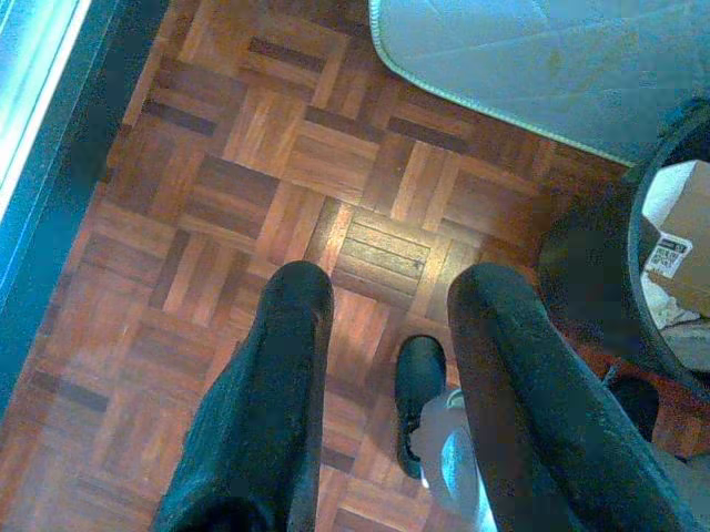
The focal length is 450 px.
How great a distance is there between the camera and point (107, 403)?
66.0 centimetres

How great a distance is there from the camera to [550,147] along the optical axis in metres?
0.663

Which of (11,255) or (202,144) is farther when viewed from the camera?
(202,144)

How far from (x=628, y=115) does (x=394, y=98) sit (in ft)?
1.024

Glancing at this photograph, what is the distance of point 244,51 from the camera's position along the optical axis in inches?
27.09

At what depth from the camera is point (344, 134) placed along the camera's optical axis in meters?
0.677

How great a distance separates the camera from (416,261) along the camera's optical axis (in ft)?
2.185

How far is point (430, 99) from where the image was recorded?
0.673 metres

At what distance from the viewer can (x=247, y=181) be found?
0.679m

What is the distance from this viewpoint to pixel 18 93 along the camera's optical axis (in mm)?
566

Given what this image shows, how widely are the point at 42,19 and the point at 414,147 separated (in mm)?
510

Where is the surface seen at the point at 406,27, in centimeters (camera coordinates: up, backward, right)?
(28.8, -54.4, 5.7)

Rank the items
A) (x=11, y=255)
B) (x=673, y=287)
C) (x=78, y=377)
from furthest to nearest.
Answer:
(x=78, y=377), (x=11, y=255), (x=673, y=287)

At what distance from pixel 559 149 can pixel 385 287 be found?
12.95 inches

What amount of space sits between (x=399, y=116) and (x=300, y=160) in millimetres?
163

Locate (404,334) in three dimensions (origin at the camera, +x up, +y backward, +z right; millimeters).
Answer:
(-103, -662, 66)

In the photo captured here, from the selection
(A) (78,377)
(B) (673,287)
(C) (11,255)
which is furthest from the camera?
(A) (78,377)

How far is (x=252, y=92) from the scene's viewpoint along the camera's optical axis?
0.685 metres

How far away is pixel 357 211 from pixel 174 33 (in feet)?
1.308

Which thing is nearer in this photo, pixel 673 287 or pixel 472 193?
pixel 673 287

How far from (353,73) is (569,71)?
31.1 cm

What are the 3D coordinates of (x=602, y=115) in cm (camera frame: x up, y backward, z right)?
(18.7, -56.5, 30.7)
